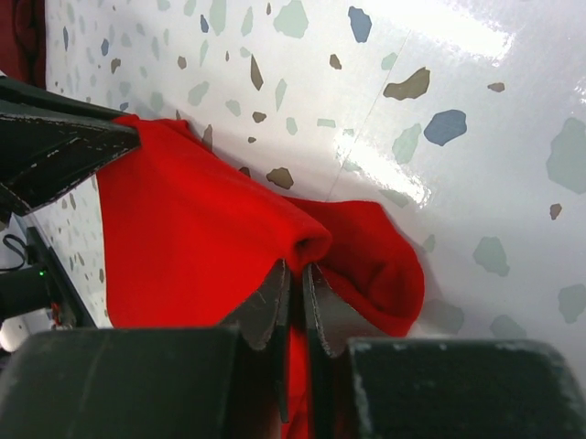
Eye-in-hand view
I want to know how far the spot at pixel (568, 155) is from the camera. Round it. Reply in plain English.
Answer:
Close to 11 centimeters.
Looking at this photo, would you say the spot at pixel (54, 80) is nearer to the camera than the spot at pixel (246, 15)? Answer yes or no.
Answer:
no
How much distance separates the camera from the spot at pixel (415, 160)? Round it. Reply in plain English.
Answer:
I'd say 14 centimeters.
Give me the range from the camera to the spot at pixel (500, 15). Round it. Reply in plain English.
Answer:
Looks like 11 centimeters.
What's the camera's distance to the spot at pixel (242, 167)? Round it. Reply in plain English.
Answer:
21 centimeters or so.
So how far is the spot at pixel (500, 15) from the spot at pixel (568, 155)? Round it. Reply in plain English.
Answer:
Estimated: 5 centimeters.
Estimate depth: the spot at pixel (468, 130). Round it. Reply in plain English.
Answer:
13 centimeters.
